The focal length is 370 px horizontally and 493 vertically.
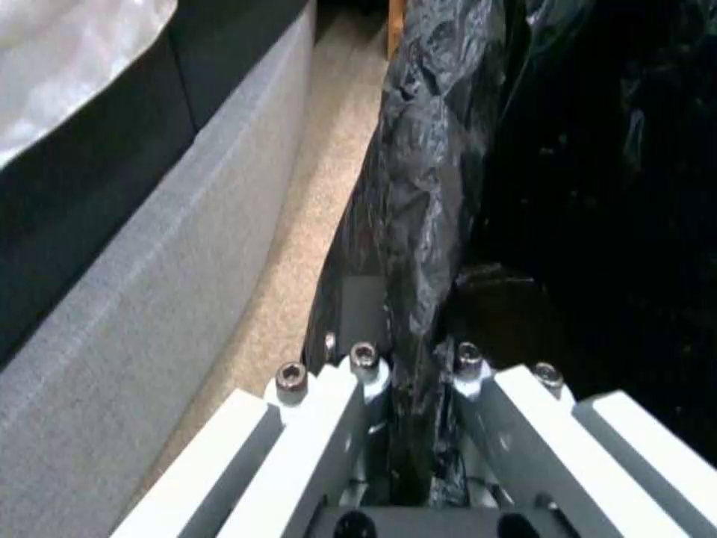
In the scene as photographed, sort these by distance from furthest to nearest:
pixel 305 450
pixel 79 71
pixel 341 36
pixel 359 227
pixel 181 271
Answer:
1. pixel 341 36
2. pixel 181 271
3. pixel 79 71
4. pixel 359 227
5. pixel 305 450

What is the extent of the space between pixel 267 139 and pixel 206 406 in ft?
0.897

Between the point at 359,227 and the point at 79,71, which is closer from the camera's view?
the point at 359,227

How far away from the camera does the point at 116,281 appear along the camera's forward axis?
29.6cm

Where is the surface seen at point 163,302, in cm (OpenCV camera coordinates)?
(-18.4, 2.3, 34.5)

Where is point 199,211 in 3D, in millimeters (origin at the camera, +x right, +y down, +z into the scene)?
(-163, -45, 374)

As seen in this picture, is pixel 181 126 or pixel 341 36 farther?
pixel 341 36

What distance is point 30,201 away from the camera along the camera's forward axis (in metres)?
0.233

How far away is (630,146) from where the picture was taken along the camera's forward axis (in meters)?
0.188

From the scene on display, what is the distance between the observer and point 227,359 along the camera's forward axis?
460 millimetres

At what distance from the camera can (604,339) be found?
230 mm

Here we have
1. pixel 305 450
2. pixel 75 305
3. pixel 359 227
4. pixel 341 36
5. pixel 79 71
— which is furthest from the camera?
pixel 341 36

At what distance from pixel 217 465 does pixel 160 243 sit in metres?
0.304

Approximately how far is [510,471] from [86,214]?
1.046 ft

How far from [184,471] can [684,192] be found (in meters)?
0.225

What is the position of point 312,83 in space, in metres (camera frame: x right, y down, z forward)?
(-0.111, -0.342, 0.895)

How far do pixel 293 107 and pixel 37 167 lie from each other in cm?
45.5

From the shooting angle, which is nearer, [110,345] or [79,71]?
[79,71]

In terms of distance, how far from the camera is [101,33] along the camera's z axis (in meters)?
0.219

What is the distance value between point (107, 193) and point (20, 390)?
122 mm

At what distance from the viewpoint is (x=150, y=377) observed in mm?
345

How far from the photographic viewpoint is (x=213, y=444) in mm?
73

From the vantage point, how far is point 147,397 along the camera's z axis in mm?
347
